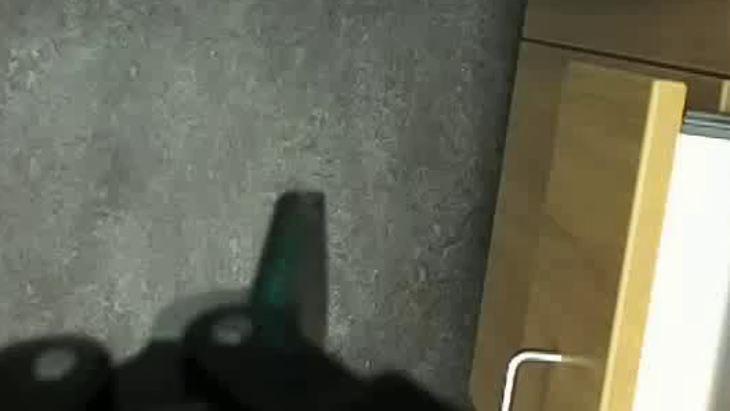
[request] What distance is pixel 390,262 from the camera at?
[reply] ~137.5 centimetres
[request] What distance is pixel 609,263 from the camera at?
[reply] ~54.4 centimetres
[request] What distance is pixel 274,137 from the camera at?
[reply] ~133.1 centimetres
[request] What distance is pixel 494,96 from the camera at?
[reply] ~133.9 centimetres
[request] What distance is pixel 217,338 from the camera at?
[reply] ~11.7 centimetres
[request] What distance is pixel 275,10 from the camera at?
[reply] ~129.2 centimetres
